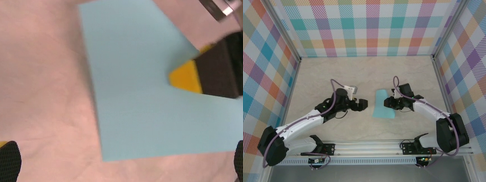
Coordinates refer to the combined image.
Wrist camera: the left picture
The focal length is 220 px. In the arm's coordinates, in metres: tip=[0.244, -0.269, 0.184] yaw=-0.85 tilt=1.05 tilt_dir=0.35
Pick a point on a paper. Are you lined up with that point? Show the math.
Paper: pixel (134, 85)
Going straight down, the gripper lands at: (36, 170)
Error right in the picture ≈ 0.082 m
Error up in the picture ≈ 0.090 m
Picture right, in the arm's axes = (cos(yaw), sin(yaw)) = (cos(-0.85), sin(-0.85)) = (0.660, -0.751)
Picture up, in the arm's axes = (-sin(yaw), cos(yaw)) = (0.751, 0.660)
Move = error right × picture right + error up × picture up = 0.082 × (0.660, -0.751) + 0.090 × (0.751, 0.660) = (0.122, -0.002) m
Target = tip + move = (0.244, -0.269) + (0.122, -0.002) = (0.366, -0.271) m
Distance to move = √(0.122² + (-0.002)²) = 0.122 m
Lined up (within 0.02 m)? 0.122 ≥ 0.02, so no
